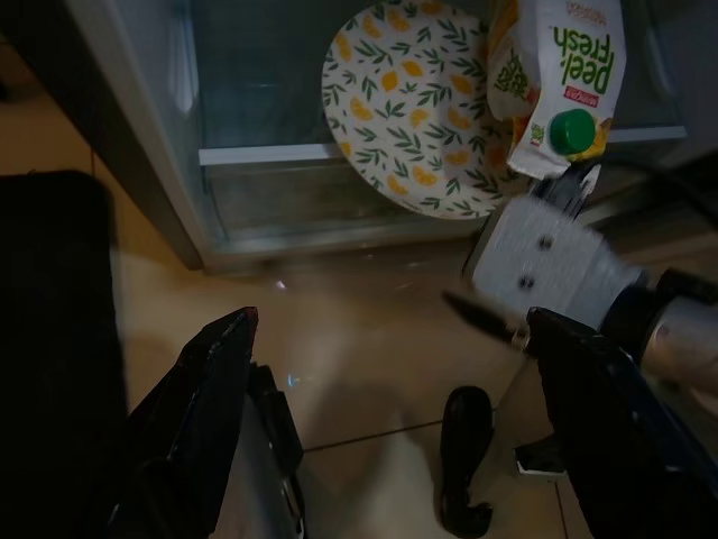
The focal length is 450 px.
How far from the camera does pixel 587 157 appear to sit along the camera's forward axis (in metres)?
0.23

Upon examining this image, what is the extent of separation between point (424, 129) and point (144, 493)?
249 millimetres

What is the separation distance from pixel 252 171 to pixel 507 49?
16.0cm

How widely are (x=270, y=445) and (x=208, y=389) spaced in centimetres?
15.3

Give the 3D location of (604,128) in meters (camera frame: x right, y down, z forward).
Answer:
(0.132, -0.077, 0.236)

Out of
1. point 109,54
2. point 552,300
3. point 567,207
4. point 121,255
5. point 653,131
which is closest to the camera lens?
point 109,54

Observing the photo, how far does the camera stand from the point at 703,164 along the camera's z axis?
1.045 ft

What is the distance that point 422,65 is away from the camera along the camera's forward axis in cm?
27.8

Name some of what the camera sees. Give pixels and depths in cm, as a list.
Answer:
- white juice carton (558, 84): 22.6 cm

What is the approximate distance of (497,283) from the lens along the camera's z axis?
0.567ft

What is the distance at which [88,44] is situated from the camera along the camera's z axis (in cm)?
12.0

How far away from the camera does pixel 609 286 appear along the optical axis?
0.18 meters

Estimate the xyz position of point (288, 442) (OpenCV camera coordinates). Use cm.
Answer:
(-3.6, 8.9, 23.3)

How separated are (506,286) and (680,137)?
0.829ft

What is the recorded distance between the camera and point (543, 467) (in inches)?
13.31

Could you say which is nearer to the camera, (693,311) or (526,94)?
(693,311)

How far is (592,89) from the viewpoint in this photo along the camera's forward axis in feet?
0.76

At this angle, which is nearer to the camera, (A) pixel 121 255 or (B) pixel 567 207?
(B) pixel 567 207
